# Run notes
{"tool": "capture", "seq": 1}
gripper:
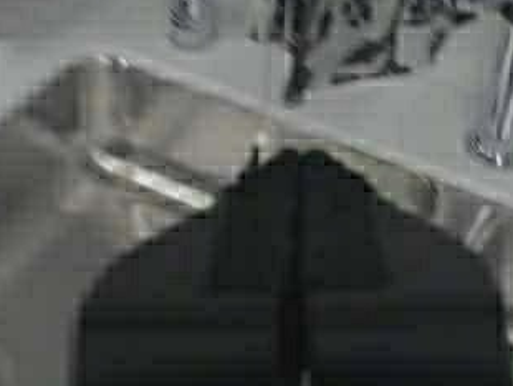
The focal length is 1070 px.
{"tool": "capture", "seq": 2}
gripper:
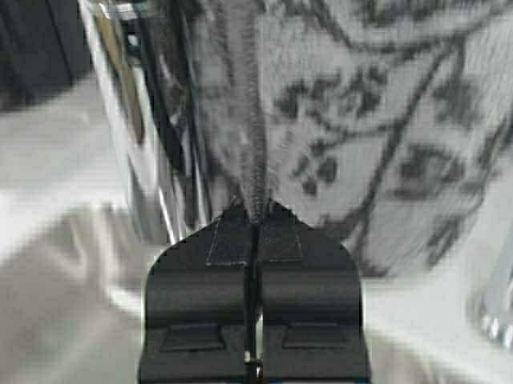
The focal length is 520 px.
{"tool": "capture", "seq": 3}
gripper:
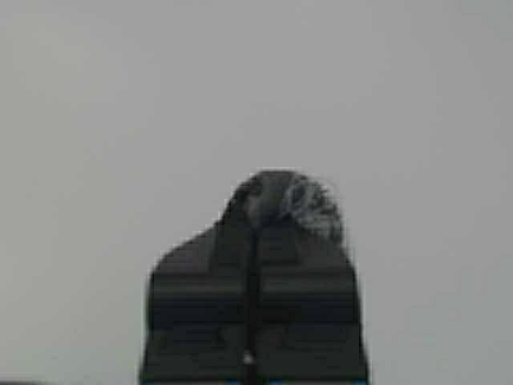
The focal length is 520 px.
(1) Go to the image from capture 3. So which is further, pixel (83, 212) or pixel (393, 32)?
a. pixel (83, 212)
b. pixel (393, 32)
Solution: a.
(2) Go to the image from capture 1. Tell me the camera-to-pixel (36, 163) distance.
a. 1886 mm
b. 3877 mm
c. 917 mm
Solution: c.
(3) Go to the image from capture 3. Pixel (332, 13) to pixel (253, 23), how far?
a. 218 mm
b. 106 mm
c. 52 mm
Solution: b.
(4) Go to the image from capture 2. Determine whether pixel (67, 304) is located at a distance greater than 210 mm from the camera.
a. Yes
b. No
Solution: a.
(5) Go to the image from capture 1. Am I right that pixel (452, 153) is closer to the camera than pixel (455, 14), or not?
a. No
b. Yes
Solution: a.
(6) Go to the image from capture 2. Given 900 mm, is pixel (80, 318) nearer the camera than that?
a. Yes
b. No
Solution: a.
